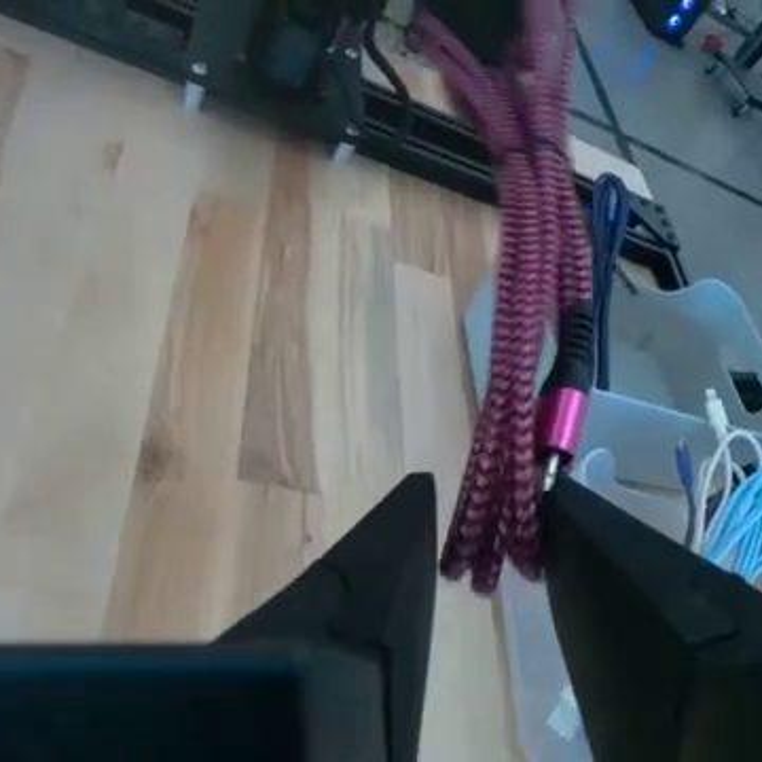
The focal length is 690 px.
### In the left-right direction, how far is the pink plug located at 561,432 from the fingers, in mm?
10 mm right to line up with the pink plug located at 561,432.

